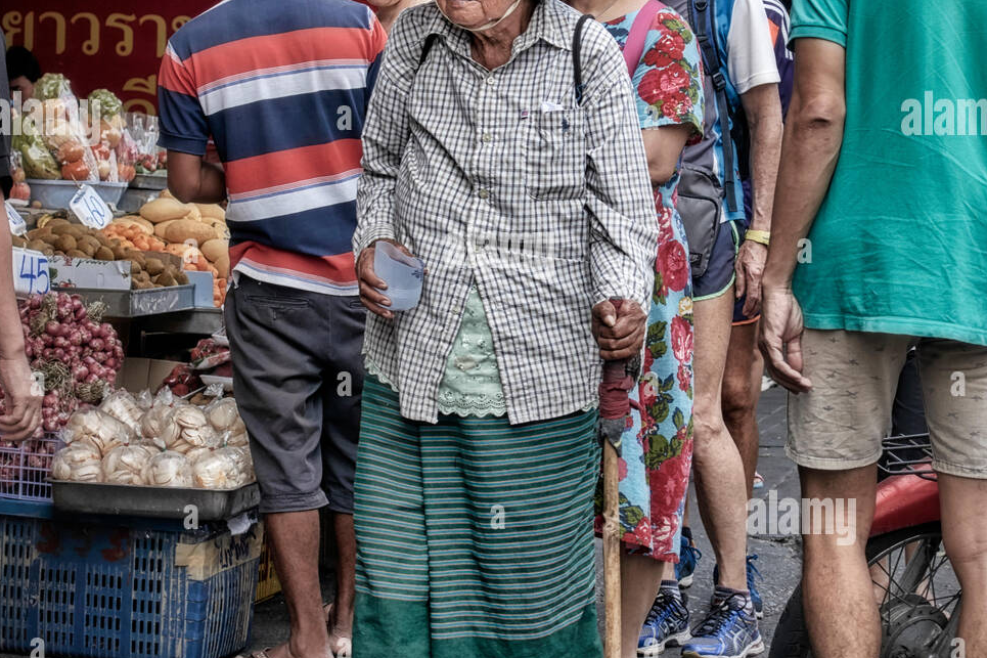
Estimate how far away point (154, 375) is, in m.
5.855
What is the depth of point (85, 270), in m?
5.484
